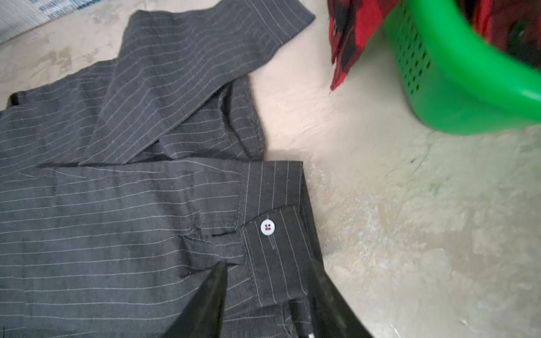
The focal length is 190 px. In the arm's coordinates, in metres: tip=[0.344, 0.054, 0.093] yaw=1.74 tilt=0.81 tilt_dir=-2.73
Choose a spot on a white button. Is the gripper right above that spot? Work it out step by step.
White button: at (267, 224)
Where the gripper would land: (281, 261)
Offset right in the image ~ -0.010 m
Offset up in the image ~ 0.025 m
Image right, in the arm's axes = (cos(yaw), sin(yaw)) = (cos(1.74), sin(1.74)) = (-0.168, 0.986)
Image up, in the arm's axes = (-sin(yaw), cos(yaw)) = (-0.986, -0.168)
Move = offset right * image right + offset up * image up = -0.010 * (-0.168, 0.986) + 0.025 * (-0.986, -0.168) = (-0.023, -0.014) m
Target = tip + move = (0.344, 0.054) + (-0.023, -0.014) = (0.321, 0.040) m
Distance to move = sqrt((-0.023)**2 + (-0.014)**2) = 0.027 m
Lined up (within 0.02 m)? 0.027 >= 0.02, so no
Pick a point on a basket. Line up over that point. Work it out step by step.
Basket: at (472, 92)
Where the gripper would land: (281, 261)
Offset right in the image ~ 0.096 m
Offset up in the image ~ 0.073 m
Image right, in the arm's axes = (cos(yaw), sin(yaw)) = (cos(1.74), sin(1.74)) = (-0.168, 0.986)
Image up, in the arm's axes = (-sin(yaw), cos(yaw)) = (-0.986, -0.168)
Move = offset right * image right + offset up * image up = 0.096 * (-0.168, 0.986) + 0.073 * (-0.986, -0.168) = (-0.088, 0.082) m
Target = tip + move = (0.344, 0.054) + (-0.088, 0.082) = (0.256, 0.136) m
Distance to move = sqrt((-0.088)**2 + 0.082**2) = 0.120 m
Lined up to begin with (within 0.02 m)? 0.120 >= 0.02, so no
